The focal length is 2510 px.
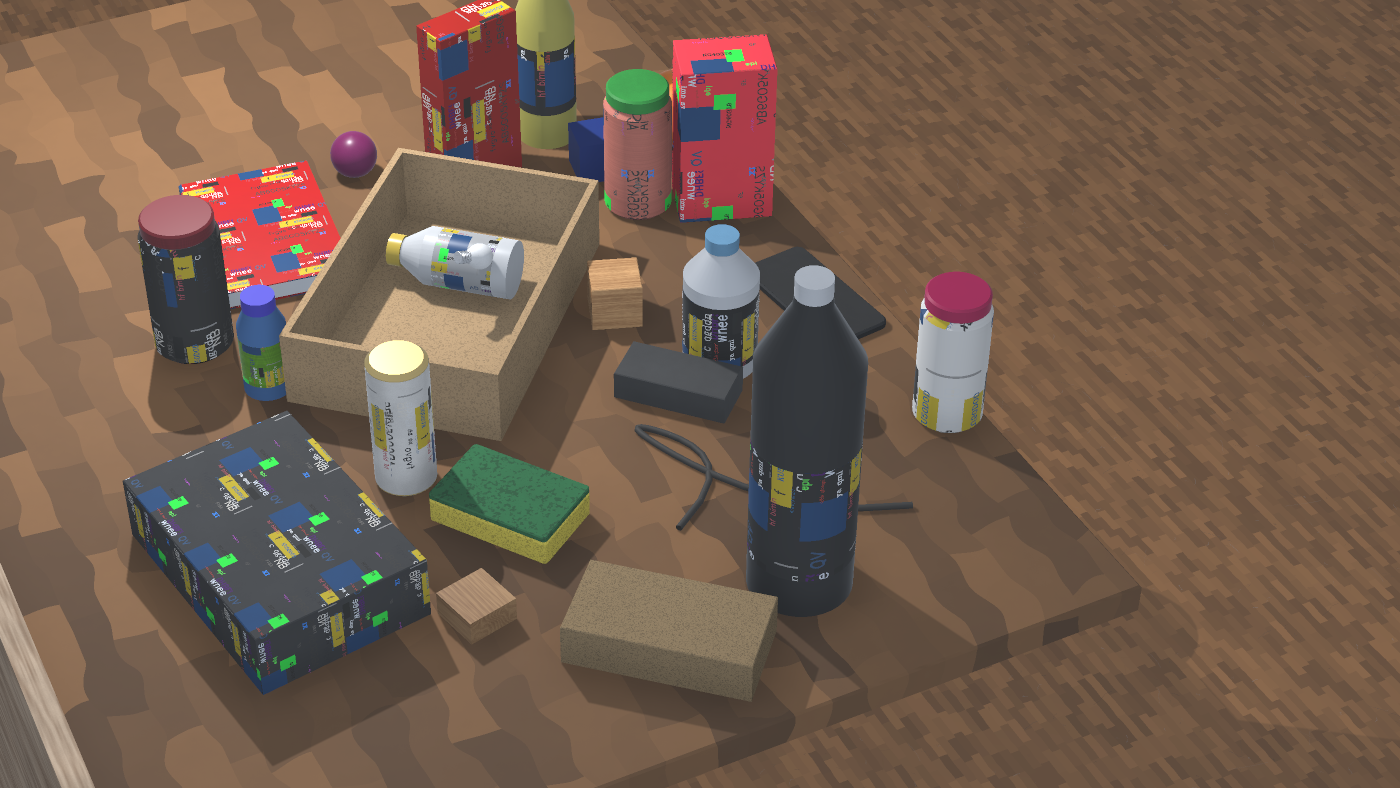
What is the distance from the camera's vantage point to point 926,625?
6.639 ft

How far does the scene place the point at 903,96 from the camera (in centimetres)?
385.8

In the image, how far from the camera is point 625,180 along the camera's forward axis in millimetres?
2411

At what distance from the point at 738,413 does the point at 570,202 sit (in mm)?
300

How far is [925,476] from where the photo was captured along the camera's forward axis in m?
2.16

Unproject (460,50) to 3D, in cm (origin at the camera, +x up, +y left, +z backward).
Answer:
(32.5, 22.6, -237.2)

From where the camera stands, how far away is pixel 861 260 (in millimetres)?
3534

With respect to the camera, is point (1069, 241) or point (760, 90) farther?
point (1069, 241)

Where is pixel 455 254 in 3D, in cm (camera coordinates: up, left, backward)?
(12.7, 22.2, -228.0)

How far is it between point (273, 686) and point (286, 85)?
34.21 inches

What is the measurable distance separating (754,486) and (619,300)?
1.232 ft

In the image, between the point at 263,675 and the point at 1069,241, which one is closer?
the point at 263,675

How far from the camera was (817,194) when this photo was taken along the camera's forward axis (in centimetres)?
365.6

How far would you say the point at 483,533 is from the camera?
2086mm

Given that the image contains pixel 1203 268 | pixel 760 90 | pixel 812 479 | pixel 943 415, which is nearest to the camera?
pixel 812 479

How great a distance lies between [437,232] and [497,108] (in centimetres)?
18.0

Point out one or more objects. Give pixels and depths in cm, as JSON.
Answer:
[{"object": "bottle", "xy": [806, 452], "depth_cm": 191.6}, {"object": "box", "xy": [277, 550], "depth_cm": 199.2}]

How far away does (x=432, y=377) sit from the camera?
2.17m
